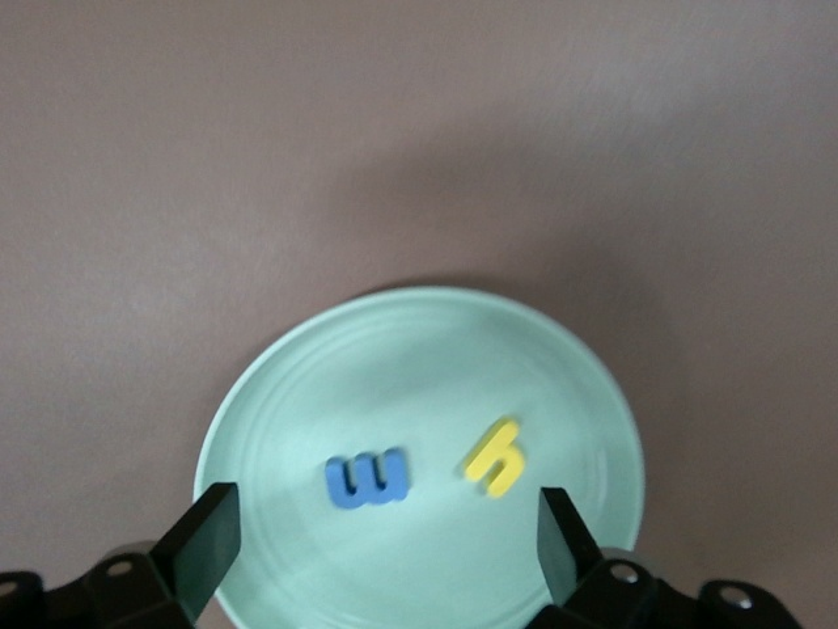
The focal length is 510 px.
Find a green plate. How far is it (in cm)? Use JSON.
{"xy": [411, 370], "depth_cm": 23.3}
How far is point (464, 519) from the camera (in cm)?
25.0
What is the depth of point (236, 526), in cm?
14.8
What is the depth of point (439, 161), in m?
0.224
